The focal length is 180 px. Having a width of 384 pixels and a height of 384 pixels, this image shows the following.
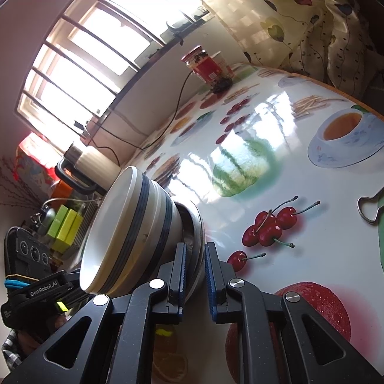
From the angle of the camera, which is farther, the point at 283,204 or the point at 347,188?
the point at 283,204

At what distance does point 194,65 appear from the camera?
365mm

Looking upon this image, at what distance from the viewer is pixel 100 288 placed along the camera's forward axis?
92 mm

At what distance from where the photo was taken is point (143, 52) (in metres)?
0.550

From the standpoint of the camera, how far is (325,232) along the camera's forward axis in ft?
0.306

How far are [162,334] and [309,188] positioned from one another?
183 millimetres

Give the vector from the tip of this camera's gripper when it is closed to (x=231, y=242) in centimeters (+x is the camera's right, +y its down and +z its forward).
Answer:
(3.2, 0.0, 2.1)

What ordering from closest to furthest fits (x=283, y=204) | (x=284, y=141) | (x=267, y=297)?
(x=267, y=297) → (x=283, y=204) → (x=284, y=141)

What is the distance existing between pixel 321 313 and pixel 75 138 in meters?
1.005

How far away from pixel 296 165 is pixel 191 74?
23.60 inches

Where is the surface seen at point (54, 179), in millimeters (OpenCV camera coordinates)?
(-656, -66, 685)

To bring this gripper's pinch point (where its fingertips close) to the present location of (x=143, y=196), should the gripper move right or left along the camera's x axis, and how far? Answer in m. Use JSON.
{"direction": "left", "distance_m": 0.031}

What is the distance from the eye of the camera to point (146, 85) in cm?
59.7

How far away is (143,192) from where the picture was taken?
10.8 cm

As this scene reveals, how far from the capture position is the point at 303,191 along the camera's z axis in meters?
0.123

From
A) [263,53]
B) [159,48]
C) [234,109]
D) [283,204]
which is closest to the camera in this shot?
[283,204]

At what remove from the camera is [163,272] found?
0.087 metres

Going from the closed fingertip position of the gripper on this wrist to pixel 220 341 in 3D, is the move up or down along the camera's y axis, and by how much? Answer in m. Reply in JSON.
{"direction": "down", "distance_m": 0.064}

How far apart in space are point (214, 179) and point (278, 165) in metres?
0.082

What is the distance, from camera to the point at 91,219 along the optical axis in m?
0.681

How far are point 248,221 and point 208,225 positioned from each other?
0.046 meters

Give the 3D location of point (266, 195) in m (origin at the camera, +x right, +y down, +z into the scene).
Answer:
(0.065, 0.003, 0.149)

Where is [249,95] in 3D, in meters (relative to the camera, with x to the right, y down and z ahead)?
(0.104, -0.178, 0.289)

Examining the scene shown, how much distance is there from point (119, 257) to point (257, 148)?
0.177 m

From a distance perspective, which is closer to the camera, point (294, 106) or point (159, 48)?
point (294, 106)

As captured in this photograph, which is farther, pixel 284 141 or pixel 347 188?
pixel 284 141

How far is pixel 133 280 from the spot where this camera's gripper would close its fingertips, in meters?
0.049
